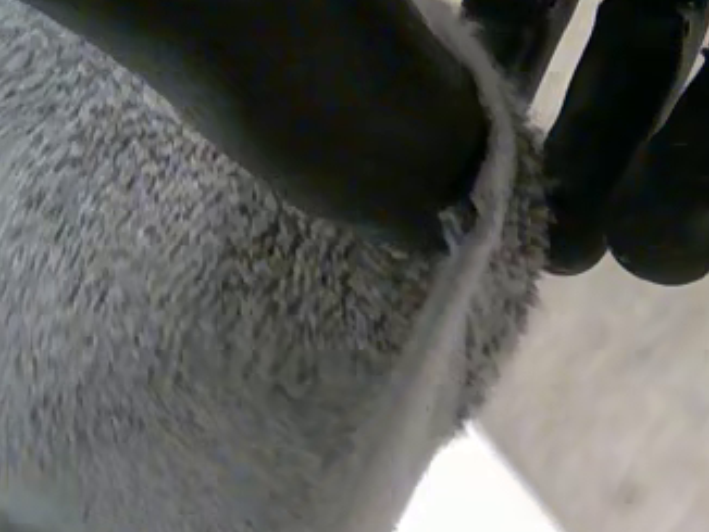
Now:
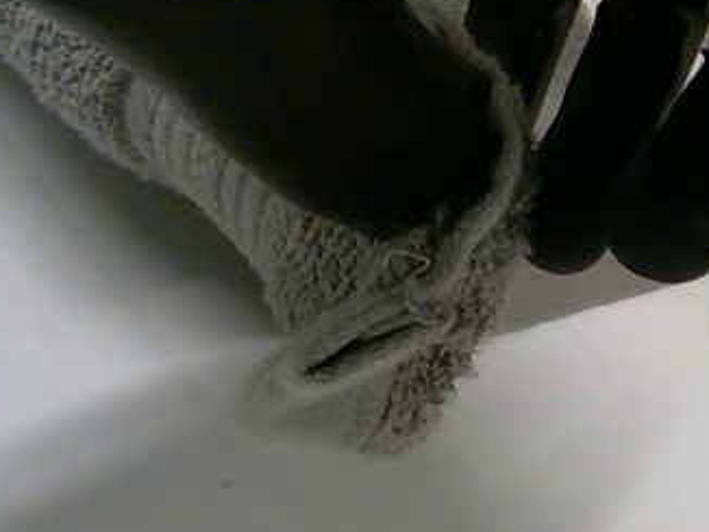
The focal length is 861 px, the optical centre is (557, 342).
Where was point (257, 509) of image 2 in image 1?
out of view
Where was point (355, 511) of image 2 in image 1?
out of view
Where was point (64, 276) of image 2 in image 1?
out of view
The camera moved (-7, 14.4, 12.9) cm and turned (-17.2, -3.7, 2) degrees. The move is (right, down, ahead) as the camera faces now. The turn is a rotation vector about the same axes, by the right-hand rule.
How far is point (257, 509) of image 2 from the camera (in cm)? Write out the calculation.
In image 1: out of view, so can't triangulate
Depth ≈ 17.8 cm
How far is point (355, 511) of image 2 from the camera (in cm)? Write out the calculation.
In image 1: out of view, so can't triangulate
Depth ≈ 19.4 cm
